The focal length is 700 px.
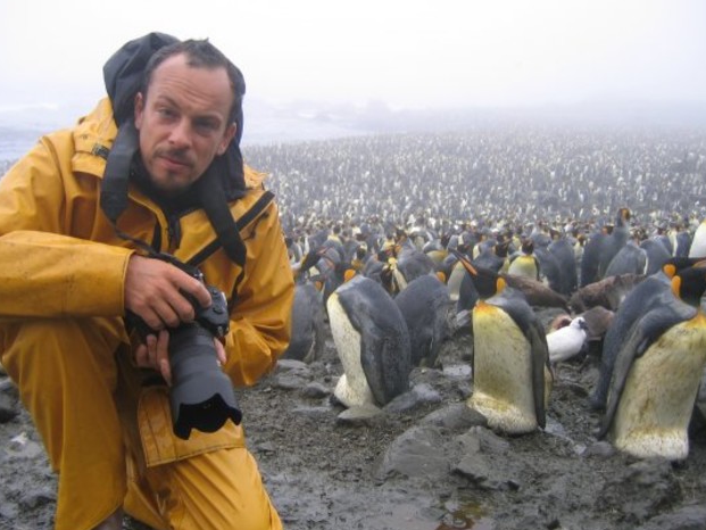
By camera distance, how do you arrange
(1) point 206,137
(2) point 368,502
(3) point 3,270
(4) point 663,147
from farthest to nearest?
1. (4) point 663,147
2. (2) point 368,502
3. (1) point 206,137
4. (3) point 3,270

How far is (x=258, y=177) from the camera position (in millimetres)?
2046

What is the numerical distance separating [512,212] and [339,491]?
20020mm

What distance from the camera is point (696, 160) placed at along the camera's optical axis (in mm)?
27770

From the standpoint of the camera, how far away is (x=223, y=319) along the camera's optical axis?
154cm

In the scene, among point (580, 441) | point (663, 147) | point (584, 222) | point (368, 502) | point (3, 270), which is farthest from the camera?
point (663, 147)

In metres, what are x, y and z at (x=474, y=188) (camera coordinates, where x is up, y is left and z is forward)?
(2.84, -4.49, 25.69)

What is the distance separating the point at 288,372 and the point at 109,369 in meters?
2.62

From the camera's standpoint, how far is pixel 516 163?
30.4 metres

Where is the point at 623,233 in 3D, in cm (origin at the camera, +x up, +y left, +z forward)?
(43, -374, 963)

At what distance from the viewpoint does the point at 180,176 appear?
1.79 metres

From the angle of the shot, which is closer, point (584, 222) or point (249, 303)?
point (249, 303)

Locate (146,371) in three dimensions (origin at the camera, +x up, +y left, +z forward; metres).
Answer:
(-0.28, 0.54, 1.82)

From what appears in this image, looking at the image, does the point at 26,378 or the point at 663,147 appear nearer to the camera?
the point at 26,378

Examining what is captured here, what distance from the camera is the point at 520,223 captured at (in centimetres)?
1825

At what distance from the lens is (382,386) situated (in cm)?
371

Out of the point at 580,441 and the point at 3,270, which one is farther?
the point at 580,441

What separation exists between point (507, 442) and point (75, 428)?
1.99 meters

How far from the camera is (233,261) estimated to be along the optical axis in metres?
1.88

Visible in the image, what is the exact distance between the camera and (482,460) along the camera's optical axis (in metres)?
2.74

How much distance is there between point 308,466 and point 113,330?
4.47 ft

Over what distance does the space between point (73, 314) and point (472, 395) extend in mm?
2447

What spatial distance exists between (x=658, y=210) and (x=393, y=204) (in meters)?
8.28
